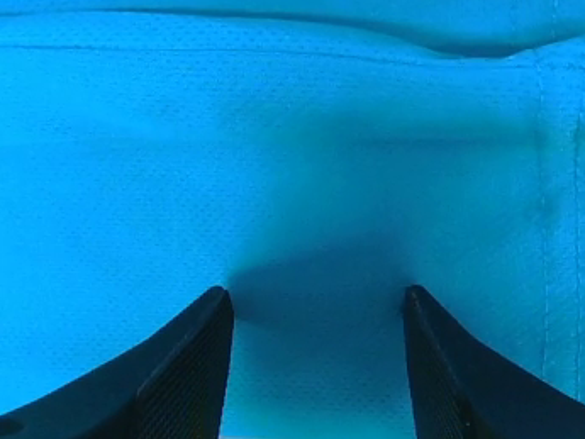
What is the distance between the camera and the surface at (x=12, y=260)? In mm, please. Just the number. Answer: 159
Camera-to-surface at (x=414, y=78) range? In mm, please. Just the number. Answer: 127
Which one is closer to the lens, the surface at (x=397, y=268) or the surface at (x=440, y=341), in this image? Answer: surface at (x=440, y=341)
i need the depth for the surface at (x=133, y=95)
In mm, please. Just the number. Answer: 139
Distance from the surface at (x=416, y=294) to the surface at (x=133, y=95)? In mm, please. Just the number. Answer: 72
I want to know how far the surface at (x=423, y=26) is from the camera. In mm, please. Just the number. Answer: 128
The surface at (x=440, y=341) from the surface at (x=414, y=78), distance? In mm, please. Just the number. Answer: 51
